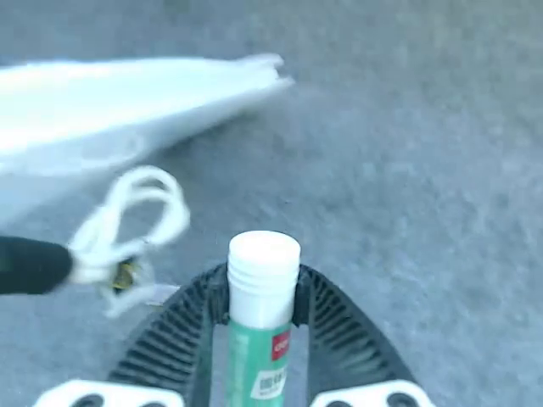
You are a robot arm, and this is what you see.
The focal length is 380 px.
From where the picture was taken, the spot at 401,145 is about 0.254 m away.
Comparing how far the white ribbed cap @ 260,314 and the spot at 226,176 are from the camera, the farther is the spot at 226,176.
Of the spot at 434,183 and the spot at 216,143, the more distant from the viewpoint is the spot at 216,143.
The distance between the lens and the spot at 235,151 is 0.282 m.
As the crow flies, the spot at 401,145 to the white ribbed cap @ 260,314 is 0.178 m.
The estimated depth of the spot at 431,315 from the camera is 0.243 m.
